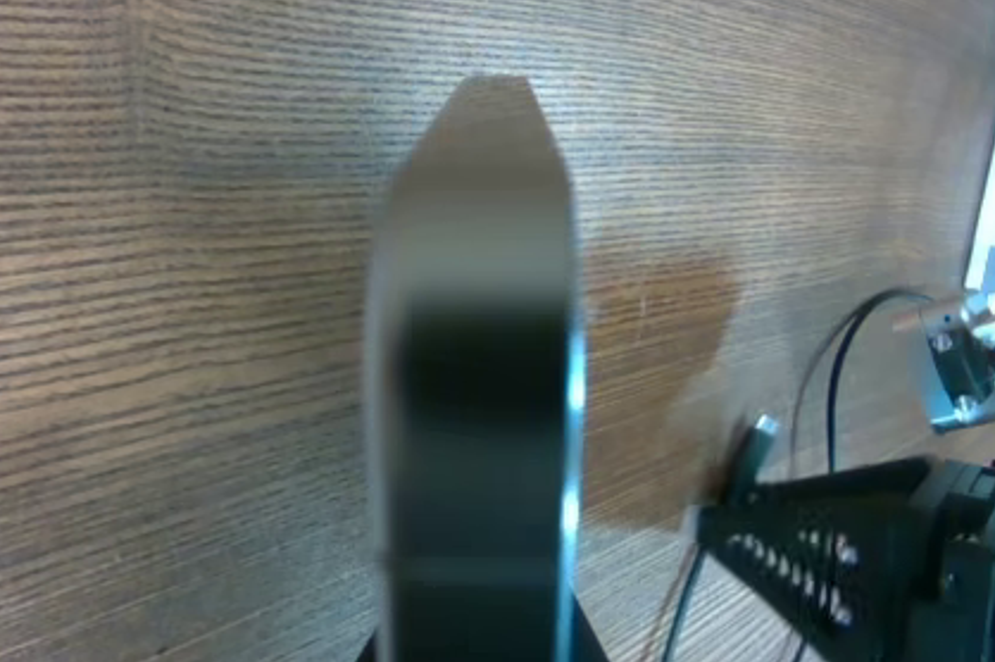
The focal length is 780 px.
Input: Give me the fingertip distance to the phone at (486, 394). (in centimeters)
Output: 5.2 centimeters
